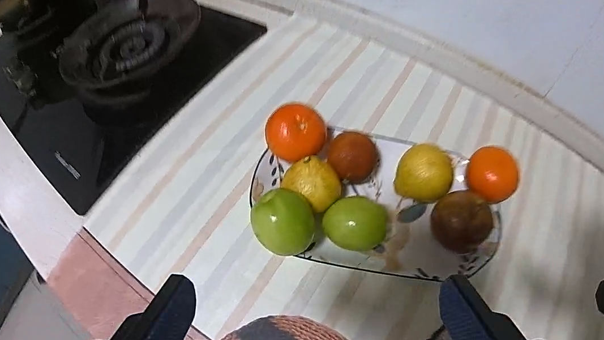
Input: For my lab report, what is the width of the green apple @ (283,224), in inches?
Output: Approximately 2 in.
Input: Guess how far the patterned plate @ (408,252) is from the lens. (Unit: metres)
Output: Approximately 0.35 m.
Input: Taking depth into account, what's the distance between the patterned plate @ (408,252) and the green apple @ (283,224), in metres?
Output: Approximately 0.14 m.
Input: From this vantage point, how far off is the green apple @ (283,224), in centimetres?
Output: Approximately 29 cm.
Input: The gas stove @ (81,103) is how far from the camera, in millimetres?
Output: Approximately 439 mm.
